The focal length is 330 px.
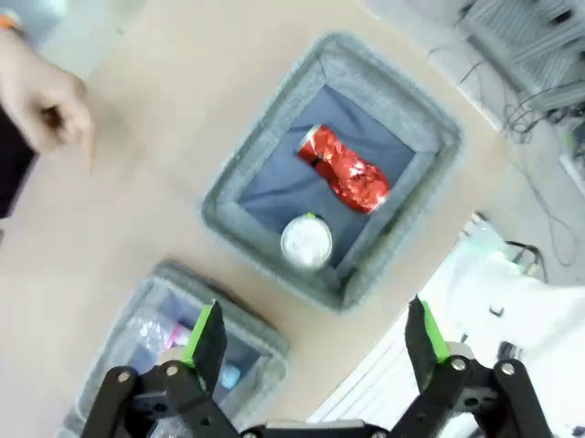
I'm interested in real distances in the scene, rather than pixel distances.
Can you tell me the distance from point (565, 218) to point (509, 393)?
1.952m

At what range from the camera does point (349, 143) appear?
0.431 meters

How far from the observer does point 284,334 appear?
0.456 meters

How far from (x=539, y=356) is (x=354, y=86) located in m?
0.443

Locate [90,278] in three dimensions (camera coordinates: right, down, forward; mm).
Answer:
(-312, 82, 429)

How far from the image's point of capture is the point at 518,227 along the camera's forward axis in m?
1.382

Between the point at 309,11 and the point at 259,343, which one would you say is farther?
the point at 309,11

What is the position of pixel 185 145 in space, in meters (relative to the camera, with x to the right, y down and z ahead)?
(-0.151, -0.107, 0.423)

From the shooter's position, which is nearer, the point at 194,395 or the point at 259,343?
the point at 194,395

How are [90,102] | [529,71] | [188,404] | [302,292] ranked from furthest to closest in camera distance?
[529,71] > [90,102] > [302,292] > [188,404]

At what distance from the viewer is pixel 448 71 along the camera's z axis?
52.38 inches

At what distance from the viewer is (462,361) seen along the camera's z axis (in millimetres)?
94

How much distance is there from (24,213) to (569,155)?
2235 mm

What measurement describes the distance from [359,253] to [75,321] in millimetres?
456

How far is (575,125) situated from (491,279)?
5.519ft

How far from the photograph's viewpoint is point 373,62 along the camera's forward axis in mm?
360

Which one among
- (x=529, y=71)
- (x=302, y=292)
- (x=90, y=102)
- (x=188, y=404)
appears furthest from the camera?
(x=529, y=71)

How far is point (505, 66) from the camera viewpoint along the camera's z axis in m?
1.264

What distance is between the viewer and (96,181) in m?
0.417

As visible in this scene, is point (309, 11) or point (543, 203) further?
point (543, 203)

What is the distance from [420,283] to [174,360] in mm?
432

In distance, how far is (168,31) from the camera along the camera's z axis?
1.322ft

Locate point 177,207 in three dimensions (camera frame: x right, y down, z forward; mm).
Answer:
(-161, -23, 430)
